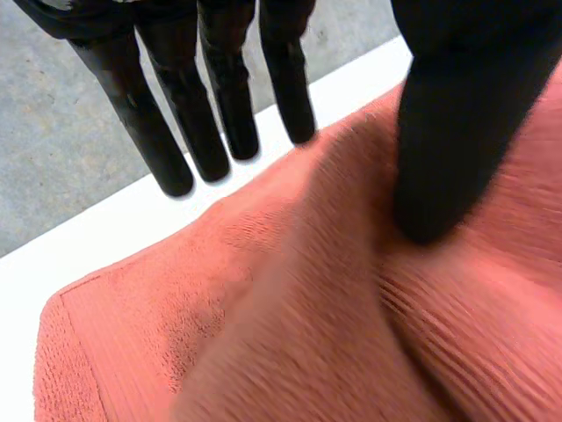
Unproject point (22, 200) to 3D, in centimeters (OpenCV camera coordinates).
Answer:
(-39.8, -2.1, 52.4)

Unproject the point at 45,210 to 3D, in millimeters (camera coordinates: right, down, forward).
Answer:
(-376, -5, 543)

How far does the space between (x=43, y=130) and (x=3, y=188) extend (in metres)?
0.104

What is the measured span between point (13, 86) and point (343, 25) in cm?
59.9

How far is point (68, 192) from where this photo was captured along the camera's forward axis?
1.815 ft

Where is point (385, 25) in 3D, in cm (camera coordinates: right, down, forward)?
(23.3, -42.3, 76.6)

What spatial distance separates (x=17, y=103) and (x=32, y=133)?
0.143 ft

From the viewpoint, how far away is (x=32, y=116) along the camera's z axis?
50.0 centimetres

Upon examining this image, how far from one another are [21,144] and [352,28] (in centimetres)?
65.0

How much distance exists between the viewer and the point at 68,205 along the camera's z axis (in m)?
0.559

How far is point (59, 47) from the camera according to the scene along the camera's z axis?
1.622ft

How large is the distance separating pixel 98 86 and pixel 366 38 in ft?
1.814

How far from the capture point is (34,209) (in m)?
0.536

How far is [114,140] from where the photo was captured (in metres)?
0.568

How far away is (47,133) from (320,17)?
1.766 ft

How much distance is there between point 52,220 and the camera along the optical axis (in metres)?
0.552

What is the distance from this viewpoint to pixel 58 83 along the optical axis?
1.657 ft

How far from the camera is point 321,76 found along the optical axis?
727 mm
